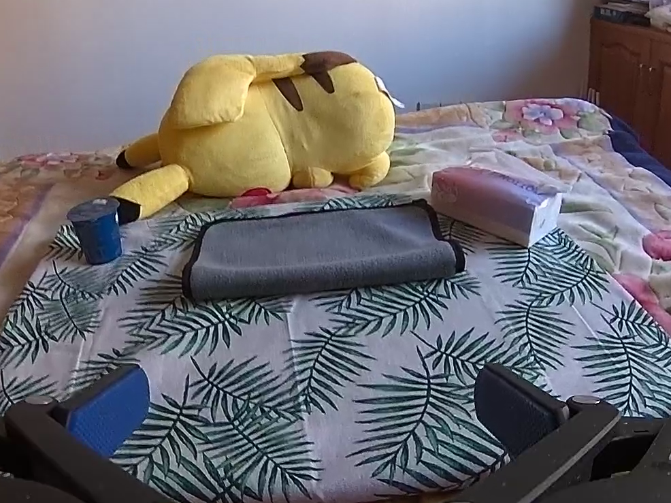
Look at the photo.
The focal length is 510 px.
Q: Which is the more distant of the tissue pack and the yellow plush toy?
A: the yellow plush toy
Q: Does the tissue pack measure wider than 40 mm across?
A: yes
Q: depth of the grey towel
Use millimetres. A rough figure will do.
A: about 556 mm
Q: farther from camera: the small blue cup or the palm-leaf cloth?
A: the small blue cup
